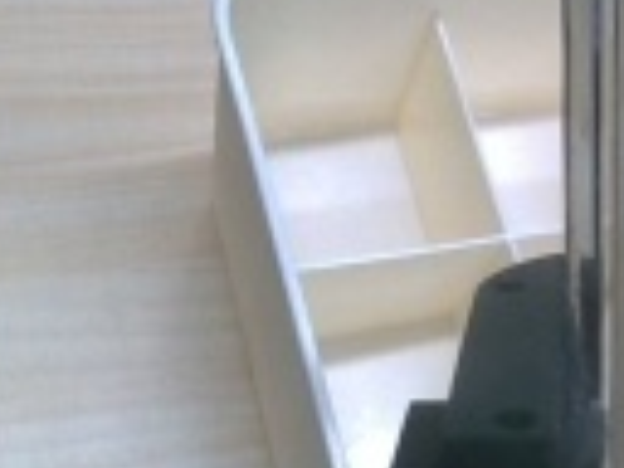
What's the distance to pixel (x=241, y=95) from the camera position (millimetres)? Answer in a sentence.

Its depth is about 214 mm.

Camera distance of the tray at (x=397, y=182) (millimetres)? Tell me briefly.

299 mm, roughly.

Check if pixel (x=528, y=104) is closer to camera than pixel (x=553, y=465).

no

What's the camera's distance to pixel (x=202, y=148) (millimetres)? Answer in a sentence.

I'd say 296 mm.

